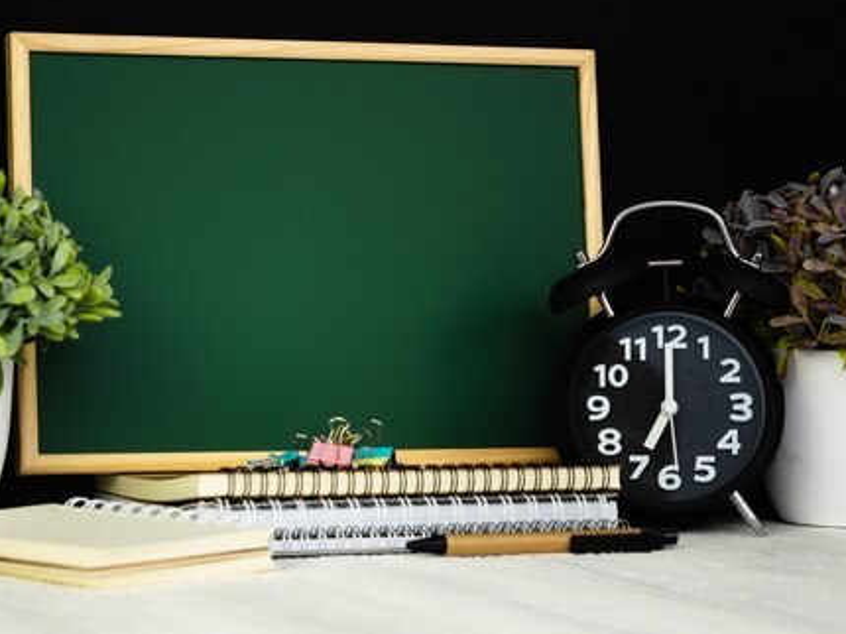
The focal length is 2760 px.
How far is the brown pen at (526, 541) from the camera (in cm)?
131.6
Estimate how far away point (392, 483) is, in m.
1.334
